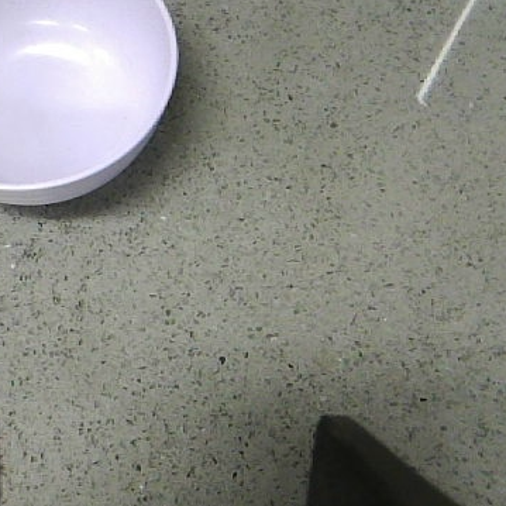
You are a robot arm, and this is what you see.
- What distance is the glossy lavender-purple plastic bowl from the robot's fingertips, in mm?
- It's 276 mm.
